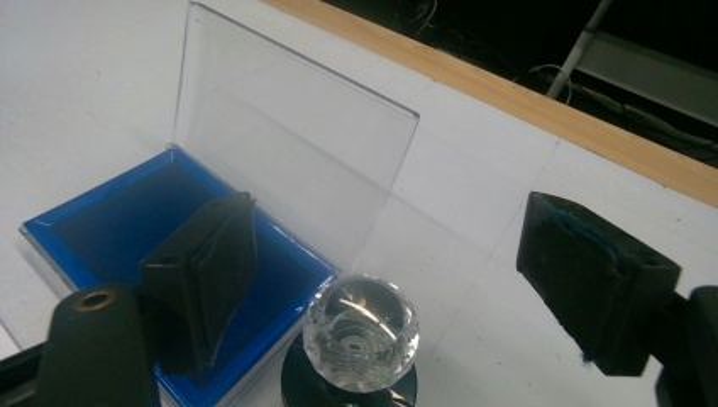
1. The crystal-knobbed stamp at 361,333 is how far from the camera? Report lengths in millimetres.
103 mm
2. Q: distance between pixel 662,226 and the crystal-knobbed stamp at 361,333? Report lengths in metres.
0.252 m
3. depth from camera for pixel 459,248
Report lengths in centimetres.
21.5 cm
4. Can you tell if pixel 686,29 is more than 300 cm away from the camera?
no
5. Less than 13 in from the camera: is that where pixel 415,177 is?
yes
